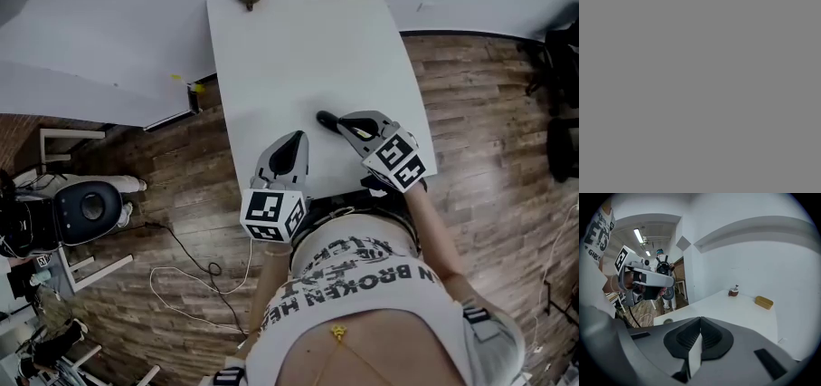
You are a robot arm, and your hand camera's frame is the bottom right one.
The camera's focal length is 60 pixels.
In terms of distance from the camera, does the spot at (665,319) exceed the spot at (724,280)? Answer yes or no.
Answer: no
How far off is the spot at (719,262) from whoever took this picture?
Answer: 73.9 cm
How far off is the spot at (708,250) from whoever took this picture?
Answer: 83.2 cm
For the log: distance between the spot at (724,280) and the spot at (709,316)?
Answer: 56.7 cm
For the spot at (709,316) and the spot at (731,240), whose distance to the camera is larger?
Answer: the spot at (731,240)
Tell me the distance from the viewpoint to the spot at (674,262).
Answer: 218.6 cm
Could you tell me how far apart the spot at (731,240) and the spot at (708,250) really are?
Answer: 40.3 cm
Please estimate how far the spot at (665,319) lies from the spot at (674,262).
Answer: 246.9 cm
